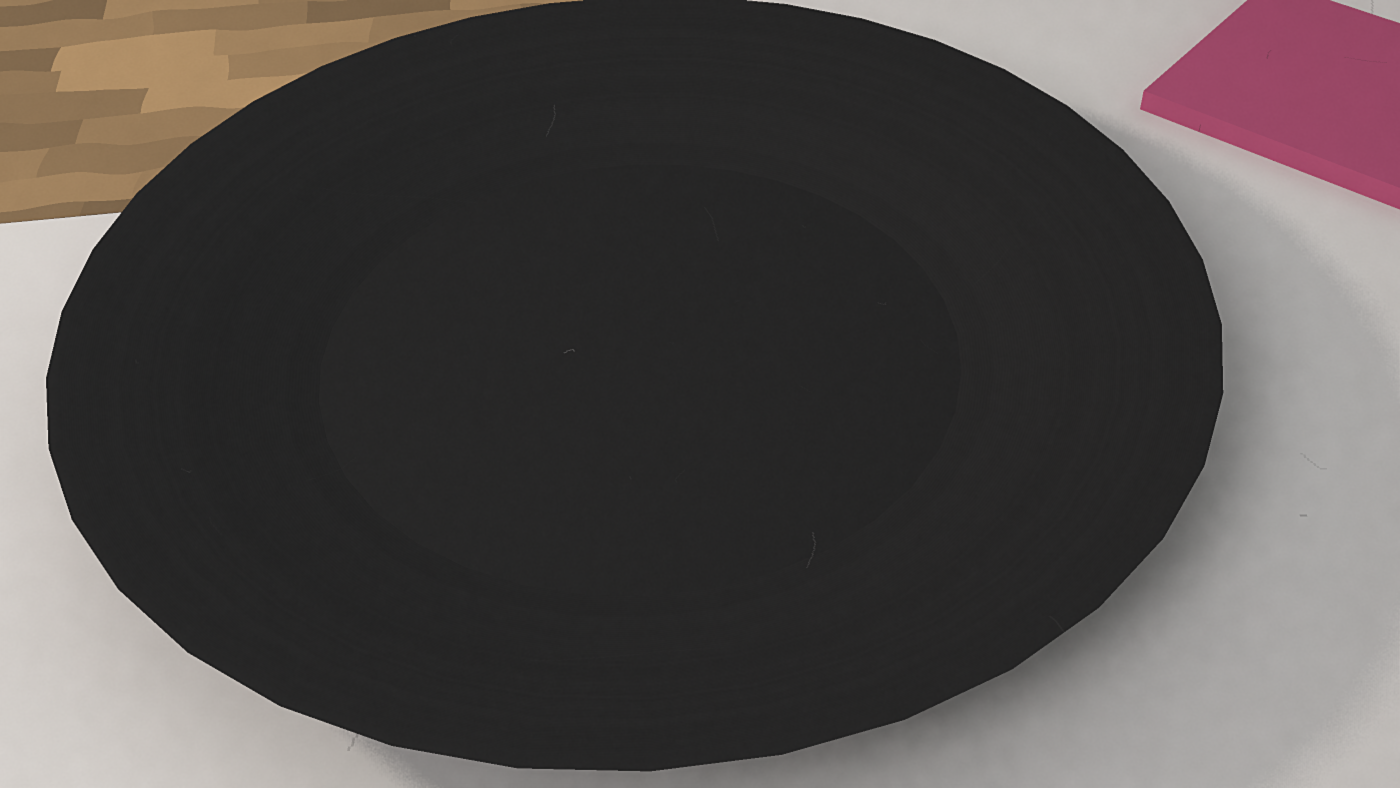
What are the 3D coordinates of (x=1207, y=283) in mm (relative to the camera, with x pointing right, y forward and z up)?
(119, 382, 26)

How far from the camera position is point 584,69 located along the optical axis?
47.2 centimetres

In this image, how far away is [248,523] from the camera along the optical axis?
349mm

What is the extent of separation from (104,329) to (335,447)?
0.062m

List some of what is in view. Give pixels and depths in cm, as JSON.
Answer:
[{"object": "plate", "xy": [634, 383], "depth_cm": 39.1}]

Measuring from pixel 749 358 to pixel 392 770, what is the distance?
13.4 centimetres

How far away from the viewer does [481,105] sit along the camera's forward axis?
0.463m

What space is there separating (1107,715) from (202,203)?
25.7 centimetres

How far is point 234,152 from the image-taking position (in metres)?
0.434

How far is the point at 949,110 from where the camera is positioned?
1.470 feet

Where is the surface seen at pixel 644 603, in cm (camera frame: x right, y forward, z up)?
(-1.2, 34.0, -4.4)

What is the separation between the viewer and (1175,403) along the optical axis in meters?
0.356

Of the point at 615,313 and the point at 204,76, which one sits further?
the point at 204,76

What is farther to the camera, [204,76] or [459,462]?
[204,76]

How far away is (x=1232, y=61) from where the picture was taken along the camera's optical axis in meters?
0.485

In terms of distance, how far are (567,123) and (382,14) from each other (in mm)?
102

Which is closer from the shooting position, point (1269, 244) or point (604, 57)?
point (1269, 244)

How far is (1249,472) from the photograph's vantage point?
0.371 metres
